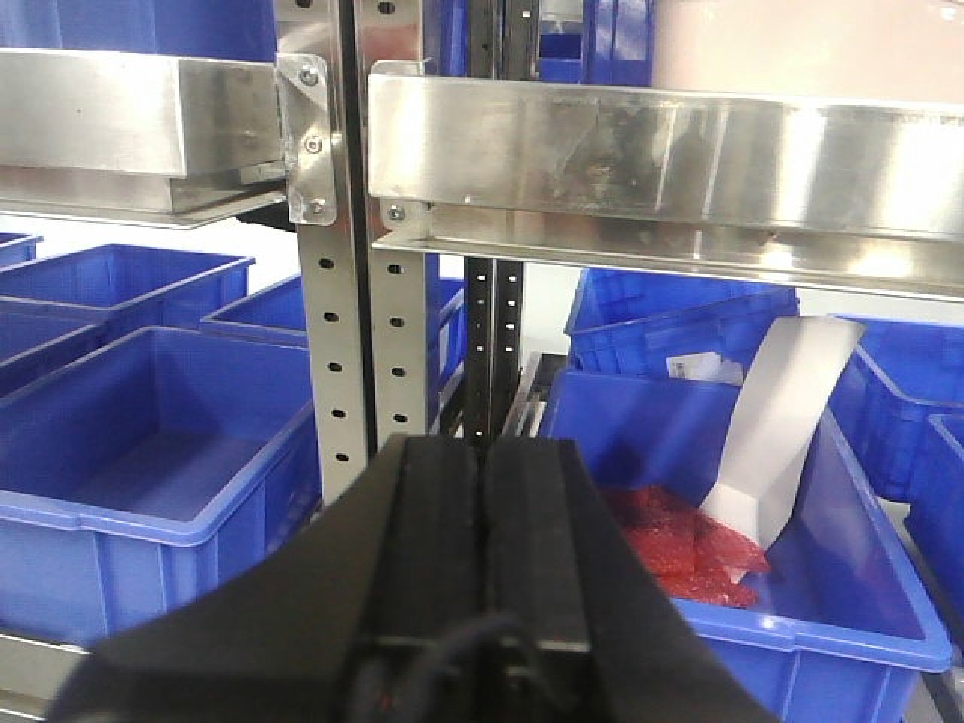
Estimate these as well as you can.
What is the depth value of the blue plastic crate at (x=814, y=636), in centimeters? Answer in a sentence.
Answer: From where the picture was taken, the blue plastic crate at (x=814, y=636) is about 58.8 centimeters away.
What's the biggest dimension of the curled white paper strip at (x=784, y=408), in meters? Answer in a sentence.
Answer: From one end to the other, the curled white paper strip at (x=784, y=408) is roughly 0.277 meters.
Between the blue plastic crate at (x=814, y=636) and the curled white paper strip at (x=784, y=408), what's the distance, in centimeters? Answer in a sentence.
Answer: The blue plastic crate at (x=814, y=636) and the curled white paper strip at (x=784, y=408) are 35.0 centimeters apart.
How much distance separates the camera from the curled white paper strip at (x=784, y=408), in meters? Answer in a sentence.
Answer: The curled white paper strip at (x=784, y=408) lies at roughly 0.888 meters from the camera.
